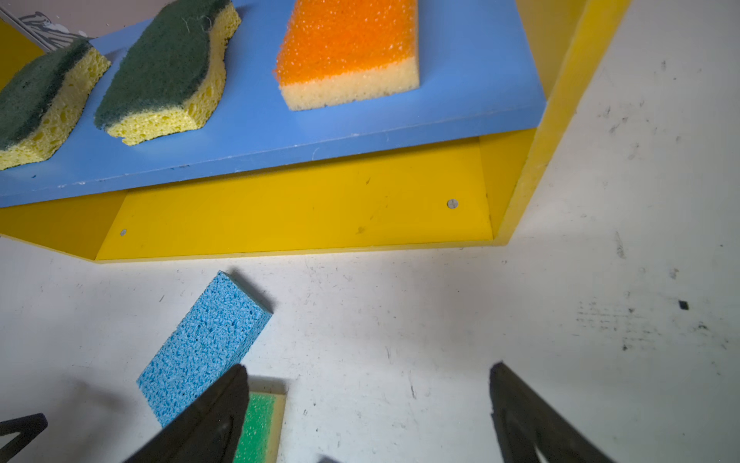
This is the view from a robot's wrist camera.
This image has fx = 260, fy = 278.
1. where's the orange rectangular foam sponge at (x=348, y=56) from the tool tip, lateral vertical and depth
left by 8 mm; up by 98 mm; forward by 72 mm
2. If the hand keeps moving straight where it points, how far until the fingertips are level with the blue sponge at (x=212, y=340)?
113 mm
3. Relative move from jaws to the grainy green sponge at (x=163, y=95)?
left by 113 mm; up by 83 mm; forward by 98 mm
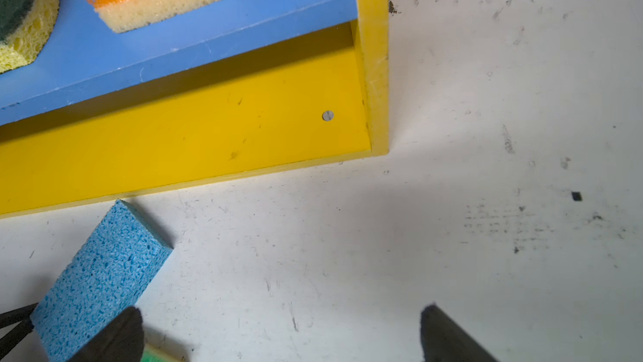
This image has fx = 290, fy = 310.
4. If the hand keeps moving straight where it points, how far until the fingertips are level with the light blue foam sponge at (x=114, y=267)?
122 mm
